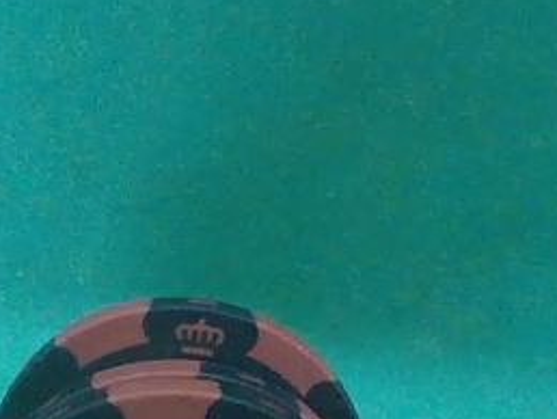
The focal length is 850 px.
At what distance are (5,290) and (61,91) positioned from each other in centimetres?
3.2

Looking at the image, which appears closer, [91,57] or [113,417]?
[113,417]

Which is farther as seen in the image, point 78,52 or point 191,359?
point 78,52

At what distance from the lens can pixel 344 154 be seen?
0.130 meters

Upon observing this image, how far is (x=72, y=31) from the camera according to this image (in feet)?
0.400

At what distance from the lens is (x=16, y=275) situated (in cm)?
12.8

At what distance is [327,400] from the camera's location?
8.6 centimetres

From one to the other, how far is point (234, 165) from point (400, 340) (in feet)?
0.126

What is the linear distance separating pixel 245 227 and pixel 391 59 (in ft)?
0.109

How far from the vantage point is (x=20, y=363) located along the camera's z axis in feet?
0.428

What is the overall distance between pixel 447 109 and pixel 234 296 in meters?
0.043

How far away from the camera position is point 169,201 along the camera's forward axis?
12.8 centimetres

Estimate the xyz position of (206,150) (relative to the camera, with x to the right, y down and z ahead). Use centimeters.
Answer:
(-1.1, -0.9, 12.7)

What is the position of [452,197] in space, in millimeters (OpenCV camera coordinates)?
(26, -2, 133)

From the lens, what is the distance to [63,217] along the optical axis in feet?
0.416

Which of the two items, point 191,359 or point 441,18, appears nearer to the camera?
point 191,359

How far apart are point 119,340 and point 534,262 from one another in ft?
0.258

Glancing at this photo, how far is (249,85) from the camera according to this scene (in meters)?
0.126

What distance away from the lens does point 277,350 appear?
84 mm

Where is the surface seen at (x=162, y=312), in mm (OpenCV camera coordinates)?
(-11, 10, 81)

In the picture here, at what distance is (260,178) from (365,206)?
0.017 metres
